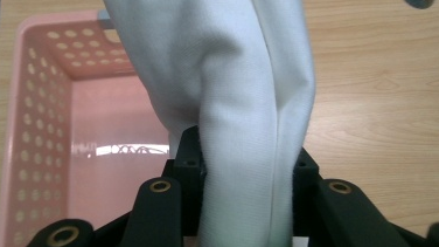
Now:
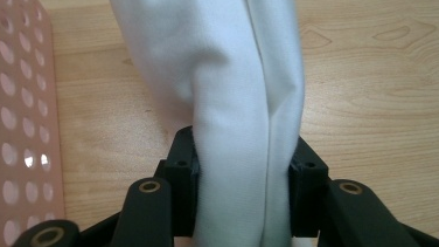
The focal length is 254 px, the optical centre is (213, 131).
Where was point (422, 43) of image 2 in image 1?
out of view
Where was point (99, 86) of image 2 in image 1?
hidden
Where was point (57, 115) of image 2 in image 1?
hidden
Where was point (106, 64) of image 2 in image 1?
hidden
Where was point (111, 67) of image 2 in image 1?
hidden
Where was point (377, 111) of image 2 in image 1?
[427, 131]
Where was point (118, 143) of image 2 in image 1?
hidden
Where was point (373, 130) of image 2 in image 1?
[424, 143]
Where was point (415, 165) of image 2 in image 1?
out of view
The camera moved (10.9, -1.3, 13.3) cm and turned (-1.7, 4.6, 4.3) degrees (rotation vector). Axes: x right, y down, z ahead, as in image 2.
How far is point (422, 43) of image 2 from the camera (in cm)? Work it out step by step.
Same point in image 1: out of view, so can't triangulate
Depth by eye ≈ 20.8 cm
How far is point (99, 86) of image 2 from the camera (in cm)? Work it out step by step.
Same point in image 1: hidden, so can't triangulate
Depth by eye ≈ 16.7 cm
